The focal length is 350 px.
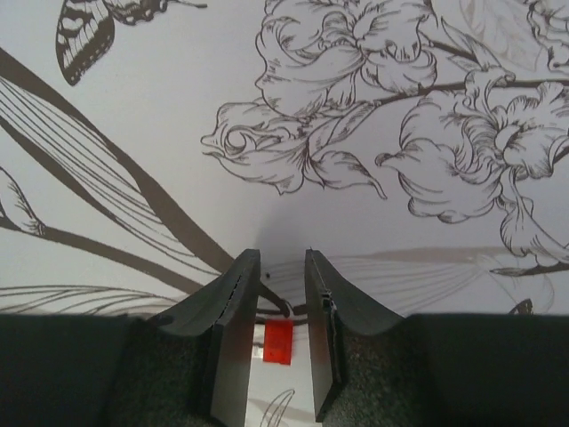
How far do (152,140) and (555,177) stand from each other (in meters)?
0.186

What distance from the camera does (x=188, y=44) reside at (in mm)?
152

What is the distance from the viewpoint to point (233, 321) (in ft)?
0.247

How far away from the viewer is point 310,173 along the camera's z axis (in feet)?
0.510

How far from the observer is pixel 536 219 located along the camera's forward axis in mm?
162

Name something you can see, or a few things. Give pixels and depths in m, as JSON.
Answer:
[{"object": "small red fuse", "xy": [277, 342], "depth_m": 0.153}]

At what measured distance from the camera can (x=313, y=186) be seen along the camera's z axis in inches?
6.13

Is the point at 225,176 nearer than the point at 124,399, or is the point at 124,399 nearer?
the point at 124,399

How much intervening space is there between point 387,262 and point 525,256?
67 mm

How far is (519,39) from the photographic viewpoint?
0.532 ft

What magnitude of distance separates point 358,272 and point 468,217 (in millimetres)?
57

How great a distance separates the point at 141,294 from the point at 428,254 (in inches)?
5.07

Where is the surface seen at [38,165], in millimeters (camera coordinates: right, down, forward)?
(-106, -21, 148)

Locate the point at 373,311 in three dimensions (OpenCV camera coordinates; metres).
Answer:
(0.020, 0.023, 0.082)

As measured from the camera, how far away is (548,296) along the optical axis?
163mm

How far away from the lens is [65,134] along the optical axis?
0.149 metres

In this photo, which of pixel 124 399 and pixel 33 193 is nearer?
pixel 124 399
